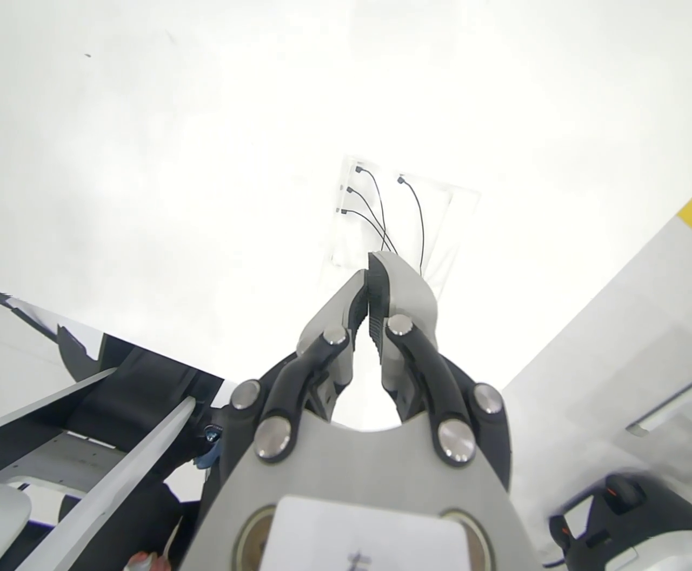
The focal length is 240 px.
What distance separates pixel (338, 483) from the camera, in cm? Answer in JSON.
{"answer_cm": 5.1}
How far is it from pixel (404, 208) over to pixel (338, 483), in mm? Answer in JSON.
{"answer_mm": 182}
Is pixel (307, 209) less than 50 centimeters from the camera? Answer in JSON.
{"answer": true}
